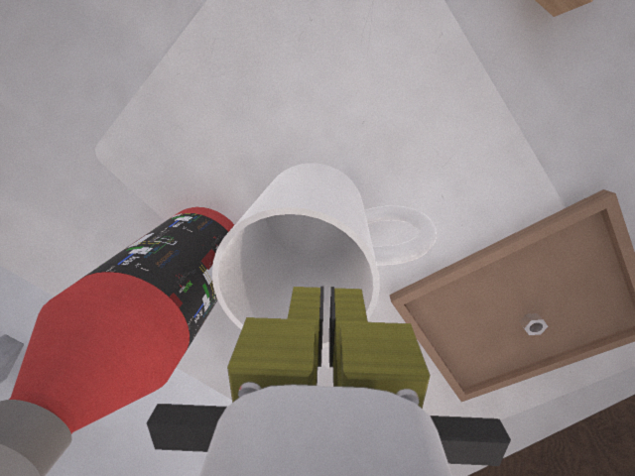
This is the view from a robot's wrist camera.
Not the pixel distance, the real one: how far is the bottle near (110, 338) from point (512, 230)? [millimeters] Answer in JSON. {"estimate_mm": 264}
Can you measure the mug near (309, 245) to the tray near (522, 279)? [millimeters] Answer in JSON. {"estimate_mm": 176}
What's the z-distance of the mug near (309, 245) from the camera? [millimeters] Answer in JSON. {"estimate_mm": 243}
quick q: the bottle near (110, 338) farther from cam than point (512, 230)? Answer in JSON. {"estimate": false}
